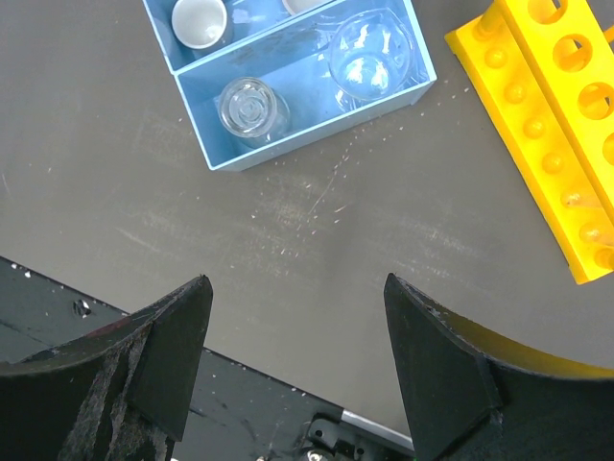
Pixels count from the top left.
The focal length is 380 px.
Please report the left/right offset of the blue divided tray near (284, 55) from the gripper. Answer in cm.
That's 1.4 cm to the left.

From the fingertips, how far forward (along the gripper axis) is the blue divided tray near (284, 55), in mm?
228 mm forward.

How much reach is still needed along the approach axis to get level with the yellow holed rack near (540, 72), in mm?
I'd say 137 mm.

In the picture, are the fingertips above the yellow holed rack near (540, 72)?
No.

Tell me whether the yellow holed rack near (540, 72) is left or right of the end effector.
Right, as far as I can tell.

